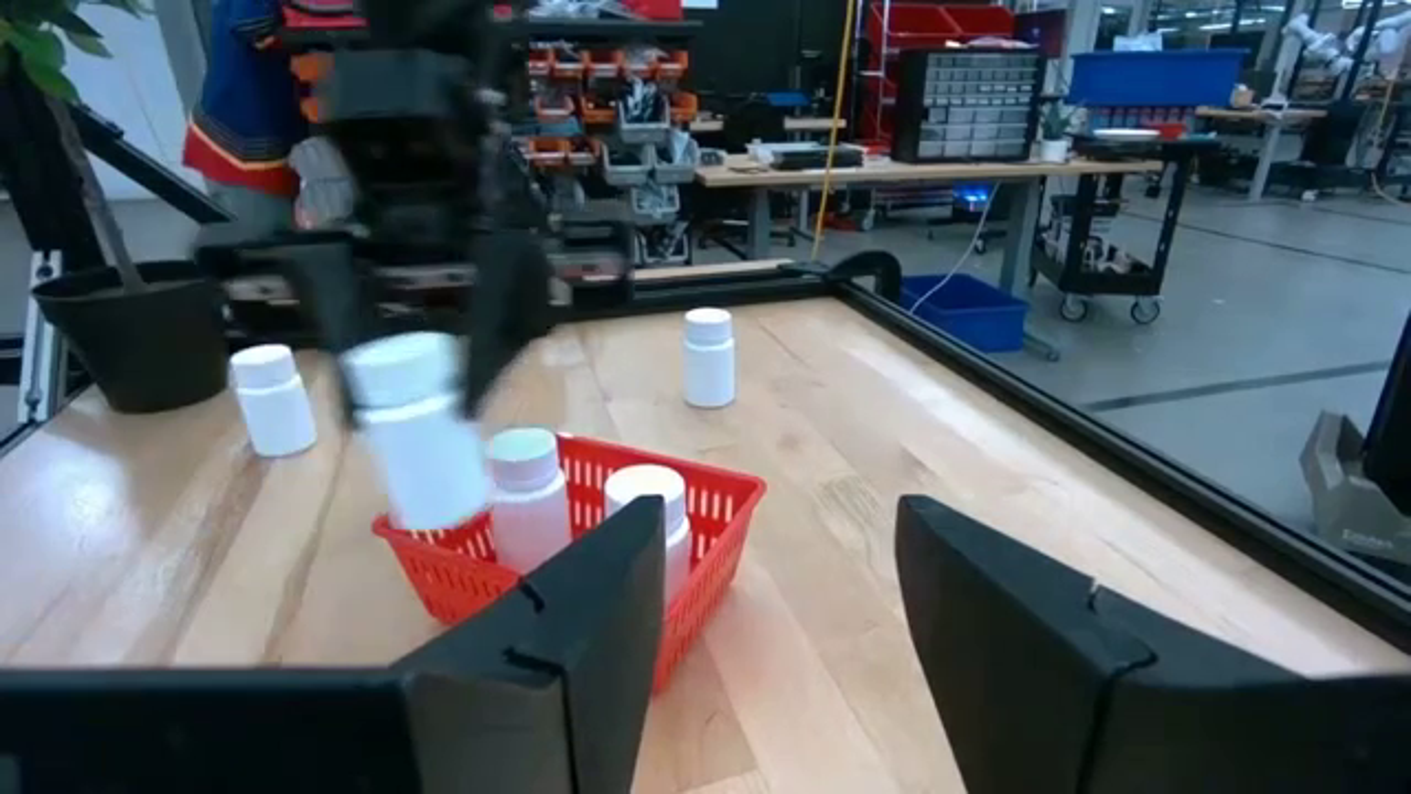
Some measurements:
Question: Give your best guess for how wide the white cap seen at (400, 367) is. Give it in inches.
Answer: 1.5 inches

Question: The bottle seen at (272, 395) — real length (inches)?
Answer: 2.9 inches

